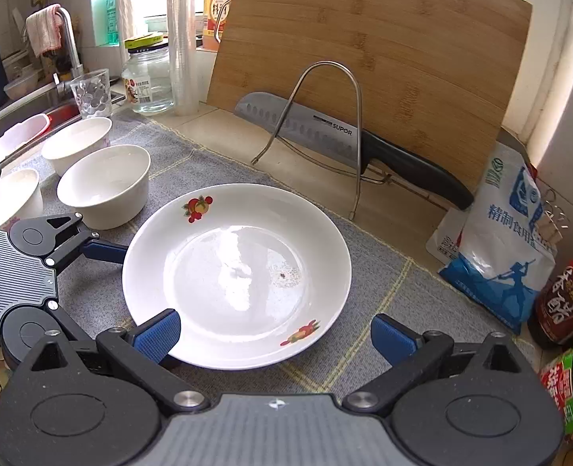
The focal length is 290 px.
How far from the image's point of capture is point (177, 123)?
45.7 centimetres

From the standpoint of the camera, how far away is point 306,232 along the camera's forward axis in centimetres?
26.9

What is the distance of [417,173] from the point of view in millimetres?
263

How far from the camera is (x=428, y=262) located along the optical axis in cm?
28.6

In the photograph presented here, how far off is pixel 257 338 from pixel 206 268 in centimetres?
8.1

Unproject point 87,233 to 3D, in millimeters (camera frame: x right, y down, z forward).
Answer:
(-166, -1, 208)

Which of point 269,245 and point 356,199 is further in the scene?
point 356,199

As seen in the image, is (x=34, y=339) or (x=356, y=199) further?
(x=356, y=199)

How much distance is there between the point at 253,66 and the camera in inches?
12.97

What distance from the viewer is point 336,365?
0.670ft

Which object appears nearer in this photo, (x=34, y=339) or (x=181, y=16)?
(x=34, y=339)

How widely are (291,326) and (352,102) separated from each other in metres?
0.228

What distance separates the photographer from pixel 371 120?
285mm

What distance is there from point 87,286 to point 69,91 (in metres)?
0.677

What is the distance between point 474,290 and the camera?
0.797ft

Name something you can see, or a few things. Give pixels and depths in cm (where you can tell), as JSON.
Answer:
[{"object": "wire rack", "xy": [326, 131]}, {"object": "glass", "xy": [92, 94]}, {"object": "leaning cutting board", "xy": [370, 68], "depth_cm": 26.6}, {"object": "knife", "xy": [350, 143], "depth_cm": 29.6}, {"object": "salt bag", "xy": [501, 258], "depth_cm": 22.5}]

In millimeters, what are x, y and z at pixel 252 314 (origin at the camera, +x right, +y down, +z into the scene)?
(-26, 63, 224)

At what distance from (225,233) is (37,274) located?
0.175 m
